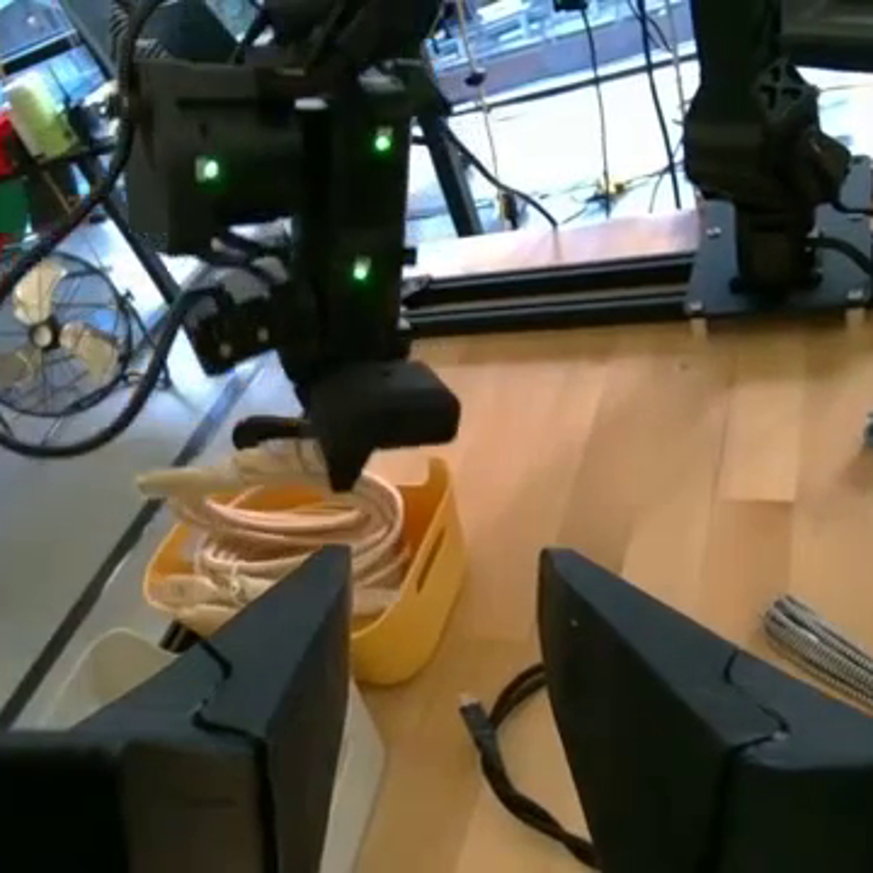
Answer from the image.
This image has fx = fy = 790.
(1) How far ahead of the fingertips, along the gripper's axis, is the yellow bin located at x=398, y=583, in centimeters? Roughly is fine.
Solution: 32
